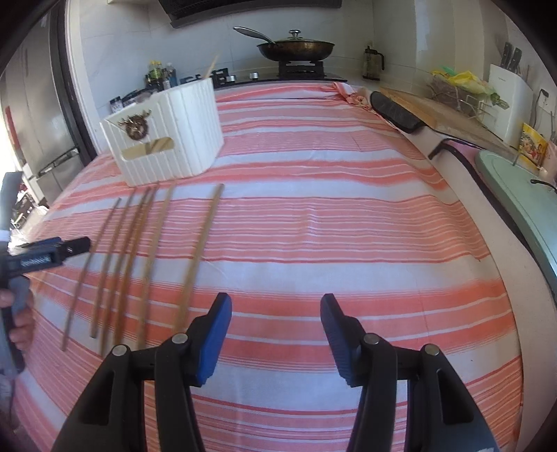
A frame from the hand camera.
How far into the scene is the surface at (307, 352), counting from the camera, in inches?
4.7 in
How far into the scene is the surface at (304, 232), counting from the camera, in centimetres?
18.6 cm
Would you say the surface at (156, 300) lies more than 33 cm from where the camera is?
No
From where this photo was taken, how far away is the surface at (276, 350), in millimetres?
122 mm
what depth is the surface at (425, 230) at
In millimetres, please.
171 mm
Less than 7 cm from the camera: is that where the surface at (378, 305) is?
No
